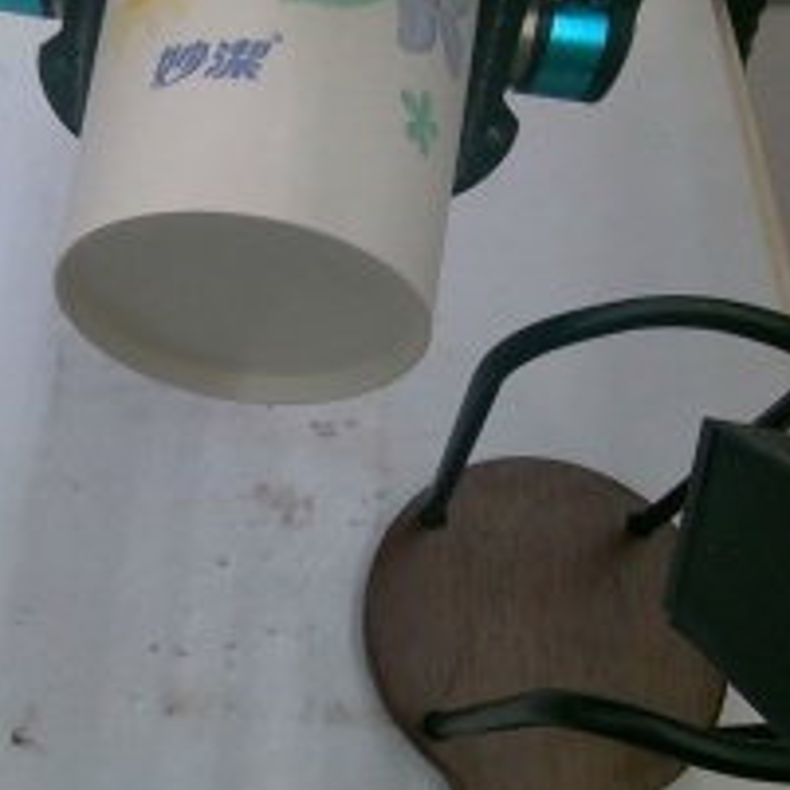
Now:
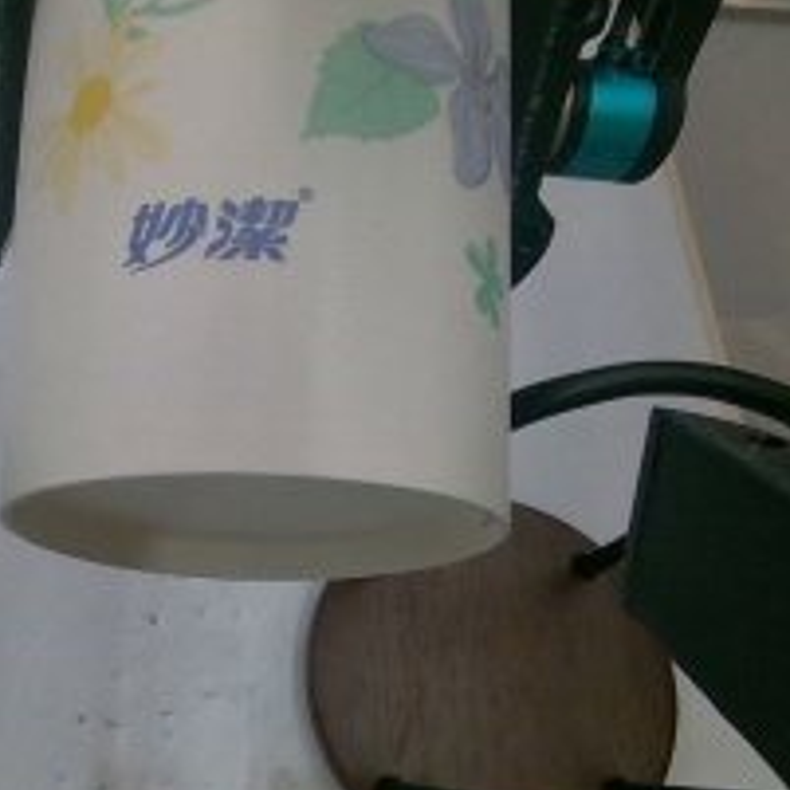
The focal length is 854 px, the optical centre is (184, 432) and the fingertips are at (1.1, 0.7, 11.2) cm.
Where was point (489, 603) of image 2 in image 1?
[541, 557]
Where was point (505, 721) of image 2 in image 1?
[551, 667]
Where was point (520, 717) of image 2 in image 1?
[568, 664]
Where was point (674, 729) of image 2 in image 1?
[722, 697]
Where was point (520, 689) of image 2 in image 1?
[569, 639]
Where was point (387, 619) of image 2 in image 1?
[441, 567]
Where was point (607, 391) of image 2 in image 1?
[622, 321]
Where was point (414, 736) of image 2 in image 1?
[463, 677]
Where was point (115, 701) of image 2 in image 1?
[186, 633]
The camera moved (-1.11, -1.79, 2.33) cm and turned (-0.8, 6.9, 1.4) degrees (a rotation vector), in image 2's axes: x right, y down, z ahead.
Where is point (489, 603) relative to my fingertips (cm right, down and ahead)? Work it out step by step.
In image 1: (541, 557)
Lens distortion: small
Corrected for the turn = (541, 557) rotated by (0.8, -6.9, -1.4) degrees = (428, 533)
Disparity in y = 533 - 603 = -70 px
Pixels from centre = 533 - 432 = 101 px
Depth = (focal length · move down - pixels from centre · move ahead) / disparity = (854 · (-1.79) - 101 · 2.33) / (-70) = (-1528.66 - 235.33) / (-70) = -1763.99 / (-70) = 25.2 cm
Right of the camera = (x - centre x) · depth / focal length = (489 - 184) · 25.2 / 854 = 9.0 cm
Down from the camera = (y - centre y) · depth / focal length = (603 - 432) · 25.2 / 854 = 5.0 cm
Offset = (right, down, depth) - fingertips = (9.0, 5.0, 25.2) - (1.1, 0.7, 11.2) = (7.9, 4.3, 14.0) cm
If I closed now, would that point be between the fingertips? no
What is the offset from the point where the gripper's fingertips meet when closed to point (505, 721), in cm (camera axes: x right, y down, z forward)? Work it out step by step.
In image 1: (551, 667)
Lens distortion: small
Corrected for the turn = (551, 667) rotated by (0.8, -6.9, -1.4) degrees = (439, 637)
Disparity in y = 637 - 721 = -84 px
Pixels from centre = 637 - 432 = 205 px
Depth = (focal length · move down - pixels from centre · move ahead) / disparity = (854 · (-1.79) - 205 · 2.33) / (-84) = (-1528.66 - 477.65) / (-84) = -2006.31 / (-84) = 23.9 cm
Right of the camera = (x - centre x) · depth / focal length = (505 - 184) · 23.9 / 854 = 9.0 cm
Down from the camera = (y - centre y) · depth / focal length = (721 - 432) · 23.9 / 854 = 8.1 cm
Offset = (right, down, depth) - fingertips = (9.0, 8.1, 23.9) - (1.1, 0.7, 11.2) = (7.9, 7.4, 12.7) cm
If I closed now, would that point be between the fingertips? no
